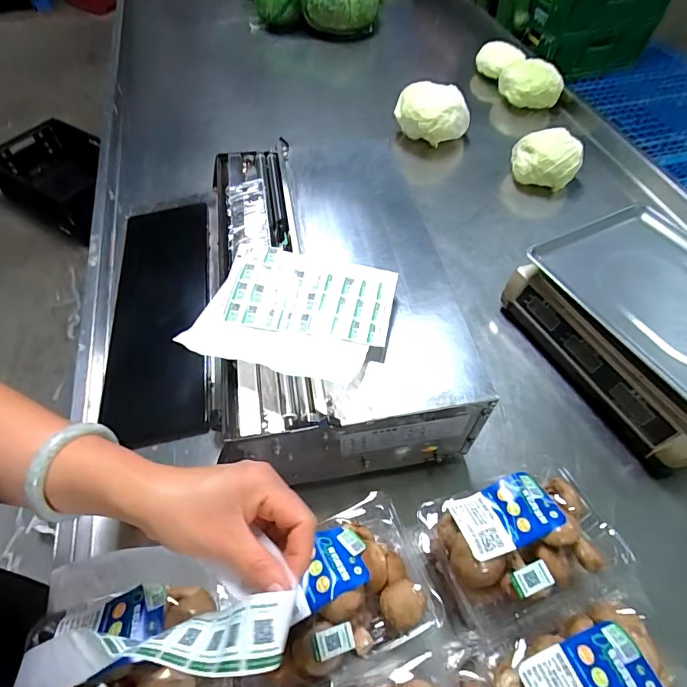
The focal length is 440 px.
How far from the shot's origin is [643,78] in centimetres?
208.7

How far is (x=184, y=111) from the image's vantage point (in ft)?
3.501

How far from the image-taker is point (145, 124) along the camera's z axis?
108.2 centimetres

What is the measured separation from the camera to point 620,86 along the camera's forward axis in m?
2.070

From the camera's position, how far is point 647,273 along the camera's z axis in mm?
611

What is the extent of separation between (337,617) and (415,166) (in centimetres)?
87.5

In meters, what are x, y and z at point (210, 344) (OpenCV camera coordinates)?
(-0.137, 0.001, 0.450)

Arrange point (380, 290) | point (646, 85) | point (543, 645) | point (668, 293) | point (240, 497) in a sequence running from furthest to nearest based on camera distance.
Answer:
1. point (646, 85)
2. point (668, 293)
3. point (380, 290)
4. point (543, 645)
5. point (240, 497)

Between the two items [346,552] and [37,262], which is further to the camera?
[37,262]

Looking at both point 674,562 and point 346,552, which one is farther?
point 674,562

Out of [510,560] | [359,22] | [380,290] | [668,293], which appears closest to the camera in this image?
[510,560]

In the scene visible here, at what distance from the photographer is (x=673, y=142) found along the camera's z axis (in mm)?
1894

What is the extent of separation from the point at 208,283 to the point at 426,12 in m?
1.288

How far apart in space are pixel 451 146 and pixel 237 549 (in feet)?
3.126

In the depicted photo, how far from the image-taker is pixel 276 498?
0.290m

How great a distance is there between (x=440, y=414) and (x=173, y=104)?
3.428ft

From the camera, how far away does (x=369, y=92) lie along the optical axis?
106.2 centimetres

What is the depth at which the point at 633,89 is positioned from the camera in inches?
81.10

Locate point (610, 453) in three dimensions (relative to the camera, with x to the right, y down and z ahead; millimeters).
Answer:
(355, 146, 582)

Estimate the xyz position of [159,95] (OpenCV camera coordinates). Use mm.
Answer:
(-448, -604, 1065)

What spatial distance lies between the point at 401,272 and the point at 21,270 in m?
1.964

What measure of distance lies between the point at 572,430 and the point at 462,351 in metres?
0.252

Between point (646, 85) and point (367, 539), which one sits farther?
point (646, 85)
